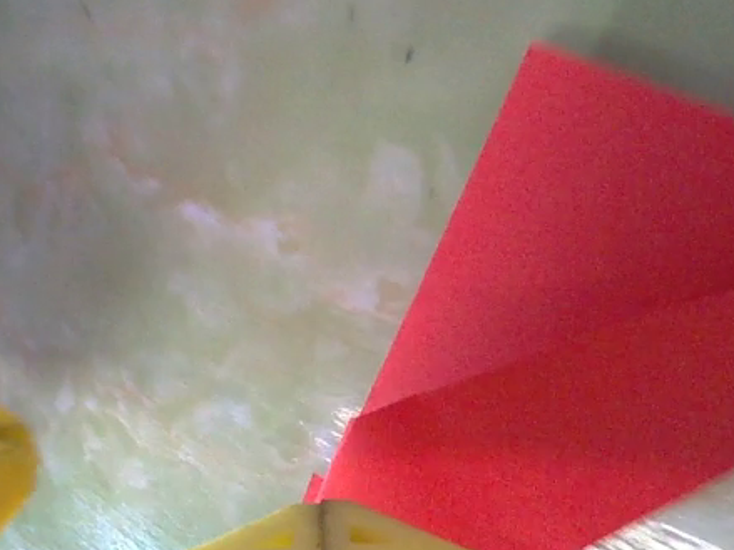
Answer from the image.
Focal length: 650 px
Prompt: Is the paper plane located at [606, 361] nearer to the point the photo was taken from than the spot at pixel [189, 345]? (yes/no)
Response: yes

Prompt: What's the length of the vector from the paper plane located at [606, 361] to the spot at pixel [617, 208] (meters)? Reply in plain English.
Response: The estimated distance from the spot at pixel [617, 208] to the paper plane located at [606, 361] is 0.028 m.

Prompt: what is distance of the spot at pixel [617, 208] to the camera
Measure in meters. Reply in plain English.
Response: The distance from the camera to the spot at pixel [617, 208] is 0.117 m.

